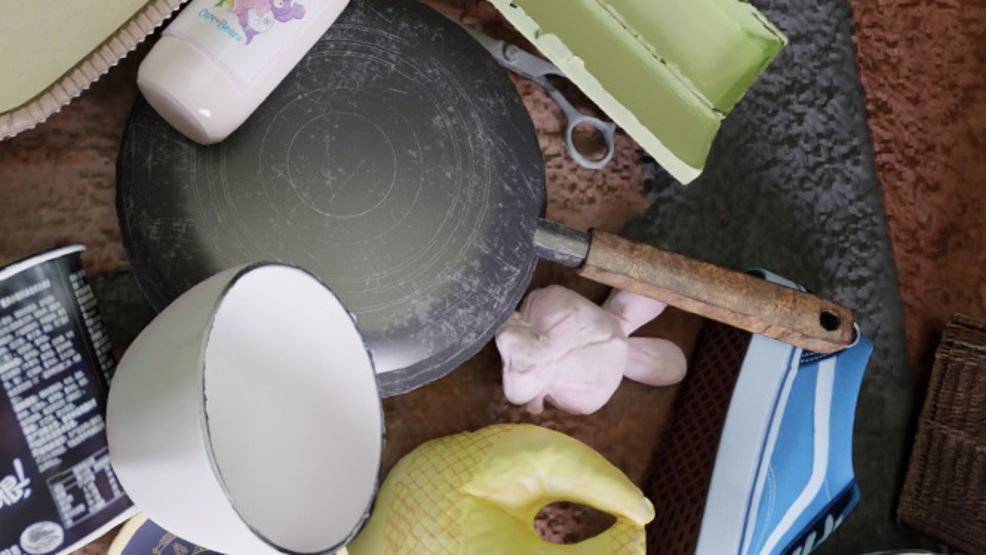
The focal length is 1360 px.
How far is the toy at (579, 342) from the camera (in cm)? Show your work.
Opposite edges: (499, 353), (685, 353)
Physical size ≈ 9.0 cm
Apparent size = 685 - 499 = 186 px
Depth = focal length · physical size / apparent size = 1360 · 9.0 / 186 = 65.8 cm
